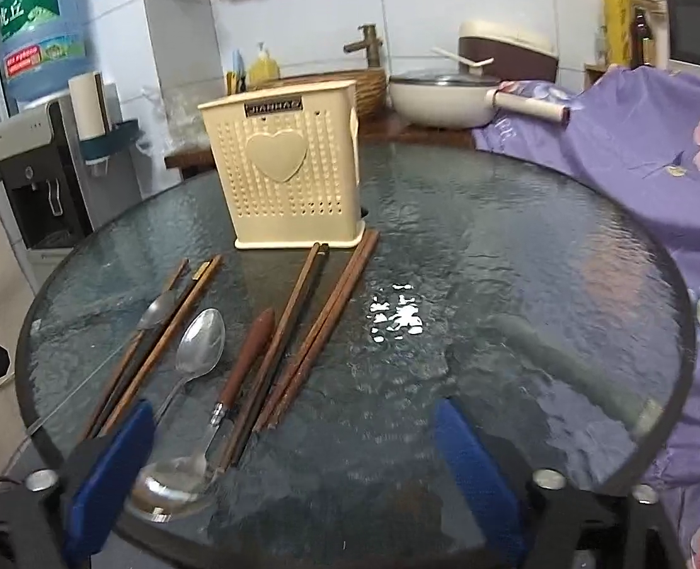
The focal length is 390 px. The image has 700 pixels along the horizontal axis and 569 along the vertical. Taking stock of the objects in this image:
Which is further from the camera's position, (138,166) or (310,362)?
(138,166)

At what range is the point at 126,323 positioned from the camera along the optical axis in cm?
29.6

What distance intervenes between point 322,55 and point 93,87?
0.749 m

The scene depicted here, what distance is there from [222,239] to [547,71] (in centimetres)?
100.0

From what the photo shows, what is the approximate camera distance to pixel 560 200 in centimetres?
46.8

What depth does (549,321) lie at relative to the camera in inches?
10.48

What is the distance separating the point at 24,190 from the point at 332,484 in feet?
3.860

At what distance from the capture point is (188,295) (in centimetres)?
31.8

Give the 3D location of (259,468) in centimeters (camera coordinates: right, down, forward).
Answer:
(-4.4, 9.5, 18.0)

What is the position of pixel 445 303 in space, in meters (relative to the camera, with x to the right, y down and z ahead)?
(0.074, 0.014, 0.294)

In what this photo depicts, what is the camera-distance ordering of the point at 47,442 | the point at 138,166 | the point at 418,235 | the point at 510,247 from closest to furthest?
1. the point at 47,442
2. the point at 510,247
3. the point at 418,235
4. the point at 138,166

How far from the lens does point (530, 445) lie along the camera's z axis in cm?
18.1

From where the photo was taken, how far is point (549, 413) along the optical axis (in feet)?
0.648

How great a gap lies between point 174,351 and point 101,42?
3.570ft

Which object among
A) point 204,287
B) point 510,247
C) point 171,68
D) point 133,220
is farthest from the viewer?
point 171,68

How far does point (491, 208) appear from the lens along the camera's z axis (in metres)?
0.444

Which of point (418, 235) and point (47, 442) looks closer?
point (47, 442)

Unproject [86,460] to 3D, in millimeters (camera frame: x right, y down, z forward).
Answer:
(-61, 43, 69)

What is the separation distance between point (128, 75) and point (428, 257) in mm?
1018

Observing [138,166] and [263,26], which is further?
[263,26]

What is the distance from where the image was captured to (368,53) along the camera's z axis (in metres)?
1.053

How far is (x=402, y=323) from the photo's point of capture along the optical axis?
27.6 centimetres

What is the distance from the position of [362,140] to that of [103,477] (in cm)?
83.7
